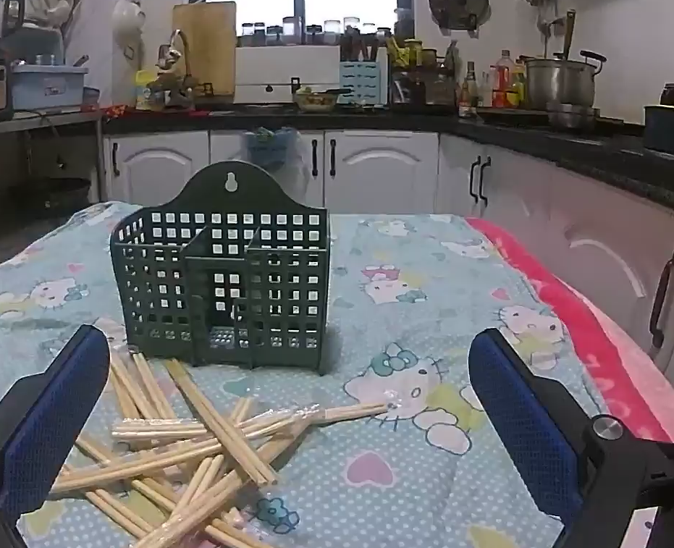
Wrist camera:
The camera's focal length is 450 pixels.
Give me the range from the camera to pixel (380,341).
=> 16.2 in
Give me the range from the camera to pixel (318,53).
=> 74.1 in
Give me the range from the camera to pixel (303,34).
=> 74.5 in
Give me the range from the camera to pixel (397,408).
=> 12.7 in
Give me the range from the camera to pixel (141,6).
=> 68.3 in
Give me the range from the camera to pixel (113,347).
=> 14.6 in
